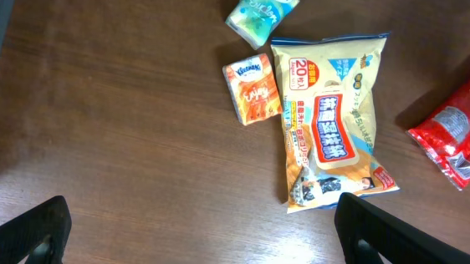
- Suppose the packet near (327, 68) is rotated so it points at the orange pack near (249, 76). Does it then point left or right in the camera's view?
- Left
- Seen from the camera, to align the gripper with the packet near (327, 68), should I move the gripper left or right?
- Right
